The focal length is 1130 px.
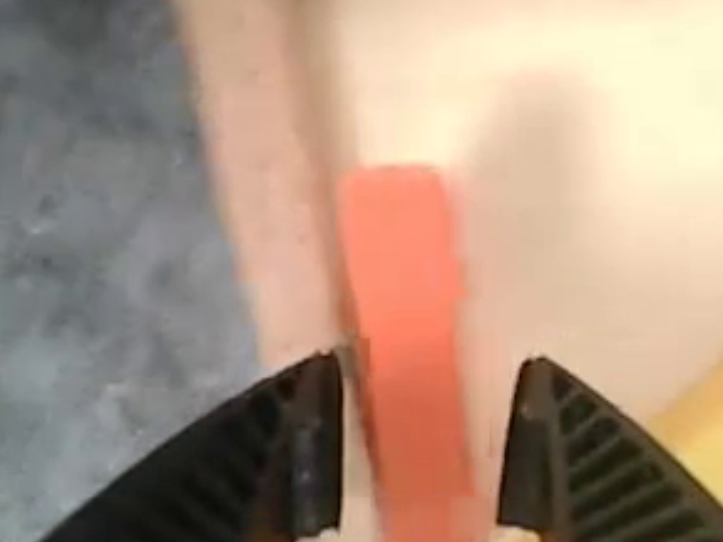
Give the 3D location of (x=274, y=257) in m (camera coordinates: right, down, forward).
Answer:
(-0.010, -0.002, 0.125)

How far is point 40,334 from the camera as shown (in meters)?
0.143

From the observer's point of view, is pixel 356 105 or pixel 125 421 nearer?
pixel 356 105

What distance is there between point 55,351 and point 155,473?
0.150ft

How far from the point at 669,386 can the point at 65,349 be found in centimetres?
7.5

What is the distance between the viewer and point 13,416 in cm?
15.1

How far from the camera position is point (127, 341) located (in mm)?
142

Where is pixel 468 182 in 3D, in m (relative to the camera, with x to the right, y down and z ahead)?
(0.012, -0.010, 0.125)

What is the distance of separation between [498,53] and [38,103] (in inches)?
1.99

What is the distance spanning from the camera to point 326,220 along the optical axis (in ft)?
0.405

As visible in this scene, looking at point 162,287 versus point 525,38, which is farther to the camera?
point 162,287

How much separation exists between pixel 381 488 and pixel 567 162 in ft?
0.148

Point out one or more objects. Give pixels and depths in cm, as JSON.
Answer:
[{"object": "square wooden tray", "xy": [239, 70], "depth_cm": 11.4}]

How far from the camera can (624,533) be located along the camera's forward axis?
0.098 meters

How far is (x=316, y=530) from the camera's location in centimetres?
11.7

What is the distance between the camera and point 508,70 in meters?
0.117

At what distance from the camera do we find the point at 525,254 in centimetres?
12.9

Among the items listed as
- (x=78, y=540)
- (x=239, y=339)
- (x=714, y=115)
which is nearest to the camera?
(x=78, y=540)
